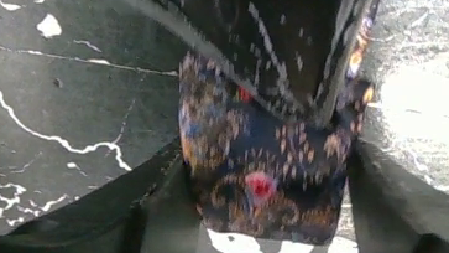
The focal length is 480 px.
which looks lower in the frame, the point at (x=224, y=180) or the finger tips the point at (x=224, y=180)
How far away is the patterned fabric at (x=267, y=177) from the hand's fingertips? about 0.033 m
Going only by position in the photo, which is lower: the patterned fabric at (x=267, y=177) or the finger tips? the patterned fabric at (x=267, y=177)
